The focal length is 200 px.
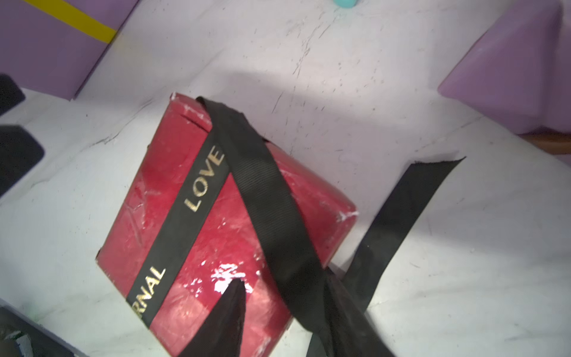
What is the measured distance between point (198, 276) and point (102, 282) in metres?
0.24

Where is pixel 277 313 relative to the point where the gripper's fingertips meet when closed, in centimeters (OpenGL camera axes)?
(-0.3, -1.8, -1.1)

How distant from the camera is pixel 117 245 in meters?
0.14

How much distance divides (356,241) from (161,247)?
0.14 metres

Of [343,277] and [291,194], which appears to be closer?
[291,194]

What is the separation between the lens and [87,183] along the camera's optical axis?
0.884ft

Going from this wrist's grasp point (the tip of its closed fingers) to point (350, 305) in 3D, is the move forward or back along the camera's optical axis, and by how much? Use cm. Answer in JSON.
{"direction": "back", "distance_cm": 2.2}

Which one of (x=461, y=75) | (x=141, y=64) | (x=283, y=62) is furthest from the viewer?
(x=141, y=64)

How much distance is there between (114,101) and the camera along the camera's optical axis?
0.26m

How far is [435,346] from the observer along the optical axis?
0.488 feet

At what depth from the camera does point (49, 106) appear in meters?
0.30

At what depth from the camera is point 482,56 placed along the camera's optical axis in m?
0.11

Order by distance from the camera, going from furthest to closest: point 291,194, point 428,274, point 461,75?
point 428,274 > point 461,75 > point 291,194

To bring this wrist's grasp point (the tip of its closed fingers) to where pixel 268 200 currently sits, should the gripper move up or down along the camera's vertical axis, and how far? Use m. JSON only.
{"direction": "up", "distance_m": 0.038}

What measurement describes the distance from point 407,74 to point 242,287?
0.592 ft

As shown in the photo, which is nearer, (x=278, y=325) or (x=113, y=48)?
(x=278, y=325)

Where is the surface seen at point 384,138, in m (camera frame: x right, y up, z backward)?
(0.083, 0.027, -0.161)

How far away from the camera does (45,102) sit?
0.30 meters

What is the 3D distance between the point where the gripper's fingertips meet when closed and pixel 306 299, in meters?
0.02

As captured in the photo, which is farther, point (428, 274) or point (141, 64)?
point (141, 64)

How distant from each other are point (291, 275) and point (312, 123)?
0.12m

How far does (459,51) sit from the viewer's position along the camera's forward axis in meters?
0.15

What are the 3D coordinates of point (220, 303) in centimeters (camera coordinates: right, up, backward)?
(-2.4, -4.6, -7.7)

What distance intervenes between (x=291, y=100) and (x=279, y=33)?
0.201 ft

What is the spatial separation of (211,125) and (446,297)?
0.20 m

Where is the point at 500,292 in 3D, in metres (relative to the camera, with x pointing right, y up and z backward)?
(0.151, -0.076, -0.138)

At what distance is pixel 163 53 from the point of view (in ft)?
0.76
